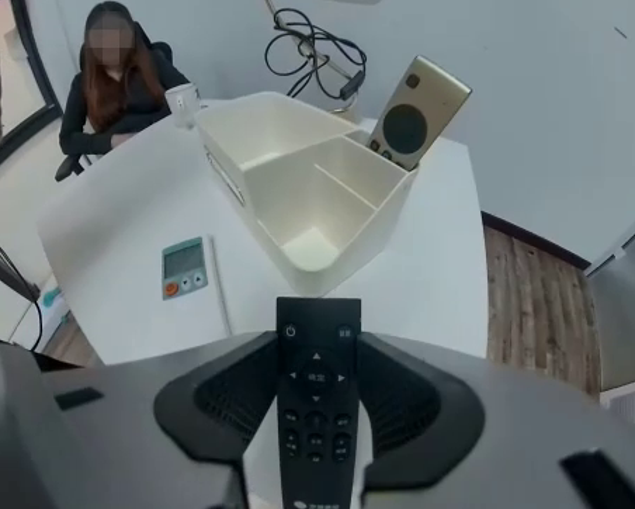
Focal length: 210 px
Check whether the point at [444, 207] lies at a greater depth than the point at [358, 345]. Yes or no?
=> Yes
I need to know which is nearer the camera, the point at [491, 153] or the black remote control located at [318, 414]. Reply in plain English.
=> Between the point at [491, 153] and the black remote control located at [318, 414], the lens is nearest to the black remote control located at [318, 414].
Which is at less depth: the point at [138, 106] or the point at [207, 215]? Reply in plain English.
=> When the point at [138, 106] and the point at [207, 215] are compared by distance to the camera, the closer is the point at [207, 215].
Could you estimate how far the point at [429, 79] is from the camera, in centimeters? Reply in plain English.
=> From the viewpoint of this photo, the point at [429, 79] is 9.5 cm away.
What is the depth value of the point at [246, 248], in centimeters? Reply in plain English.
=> By my estimate, the point at [246, 248] is 22.7 cm from the camera.
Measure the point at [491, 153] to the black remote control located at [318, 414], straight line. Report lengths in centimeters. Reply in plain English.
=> Taking depth into account, the point at [491, 153] and the black remote control located at [318, 414] are 138.3 cm apart.
